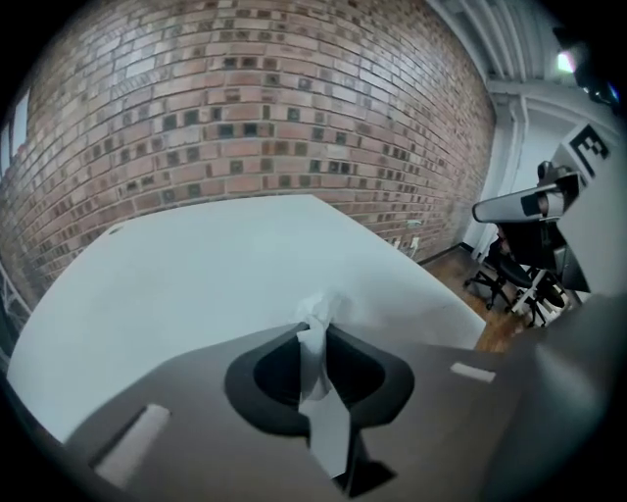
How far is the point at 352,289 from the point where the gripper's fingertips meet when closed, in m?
0.06

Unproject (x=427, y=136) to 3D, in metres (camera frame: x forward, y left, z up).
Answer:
(0.617, -0.688, 0.685)

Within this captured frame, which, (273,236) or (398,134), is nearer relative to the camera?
(273,236)

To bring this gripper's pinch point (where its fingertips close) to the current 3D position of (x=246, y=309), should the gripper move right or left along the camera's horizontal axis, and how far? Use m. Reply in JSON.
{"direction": "left", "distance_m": 0.072}

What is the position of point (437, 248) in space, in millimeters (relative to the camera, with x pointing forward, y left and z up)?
(1471, -1502, 25)

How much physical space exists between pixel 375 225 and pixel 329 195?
0.38 metres

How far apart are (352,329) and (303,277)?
0.260ft

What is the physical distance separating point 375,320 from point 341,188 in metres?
0.59

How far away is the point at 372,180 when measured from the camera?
0.65m

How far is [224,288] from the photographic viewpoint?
147 mm

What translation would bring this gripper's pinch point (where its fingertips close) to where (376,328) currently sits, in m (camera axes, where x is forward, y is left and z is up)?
(0.009, -0.050, -0.018)

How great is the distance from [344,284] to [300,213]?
0.24 meters

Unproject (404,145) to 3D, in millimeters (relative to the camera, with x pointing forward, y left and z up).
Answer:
(601, -475, 549)

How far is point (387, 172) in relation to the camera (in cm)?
65.1

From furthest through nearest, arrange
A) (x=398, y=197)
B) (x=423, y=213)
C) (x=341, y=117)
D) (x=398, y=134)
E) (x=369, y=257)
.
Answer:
(x=423, y=213) → (x=398, y=197) → (x=398, y=134) → (x=341, y=117) → (x=369, y=257)

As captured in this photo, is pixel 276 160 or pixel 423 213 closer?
pixel 276 160

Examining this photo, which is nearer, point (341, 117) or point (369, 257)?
point (369, 257)

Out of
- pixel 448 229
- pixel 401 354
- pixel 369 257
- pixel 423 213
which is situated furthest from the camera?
pixel 448 229

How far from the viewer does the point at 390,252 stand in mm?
229

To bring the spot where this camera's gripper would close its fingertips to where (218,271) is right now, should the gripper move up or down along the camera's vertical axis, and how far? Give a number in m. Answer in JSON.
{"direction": "up", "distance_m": 0.027}

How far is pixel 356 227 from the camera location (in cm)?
30.4

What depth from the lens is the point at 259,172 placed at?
45.8 cm

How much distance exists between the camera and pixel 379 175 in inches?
25.47

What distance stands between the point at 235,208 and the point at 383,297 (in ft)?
1.34

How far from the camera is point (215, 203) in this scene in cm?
41.9

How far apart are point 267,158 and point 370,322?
54.0 centimetres

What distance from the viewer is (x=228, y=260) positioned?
189mm
